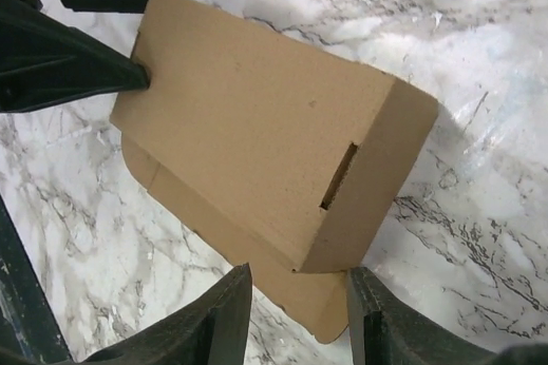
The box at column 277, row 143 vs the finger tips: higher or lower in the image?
higher

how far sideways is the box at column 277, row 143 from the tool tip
left 1.1 centimeters

